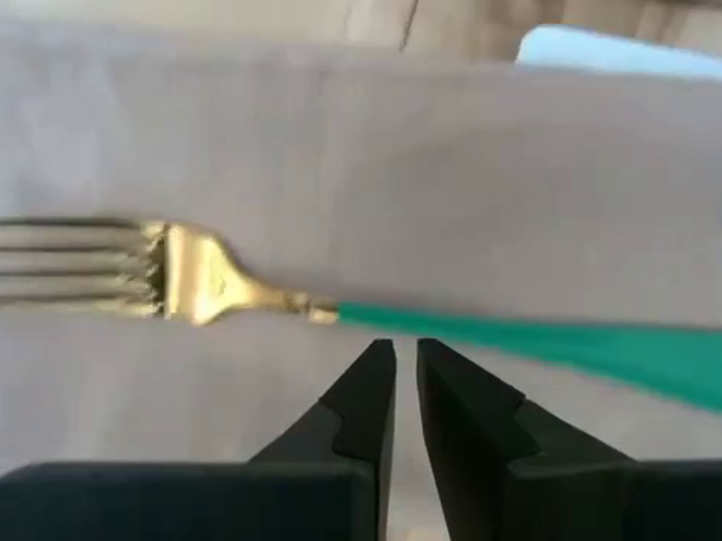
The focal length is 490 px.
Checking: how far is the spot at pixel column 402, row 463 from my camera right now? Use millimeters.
154 millimeters
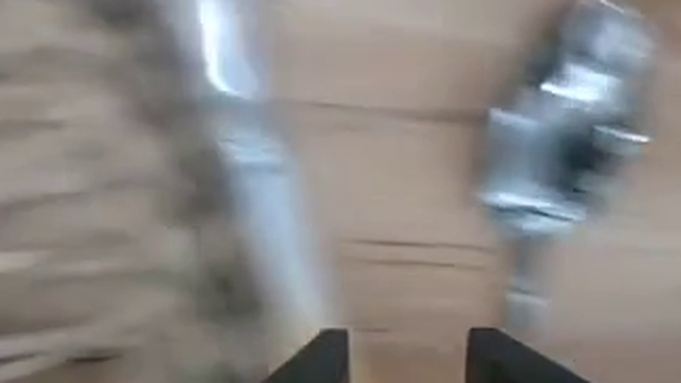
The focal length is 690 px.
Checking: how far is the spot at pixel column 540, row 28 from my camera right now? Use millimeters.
168 millimeters
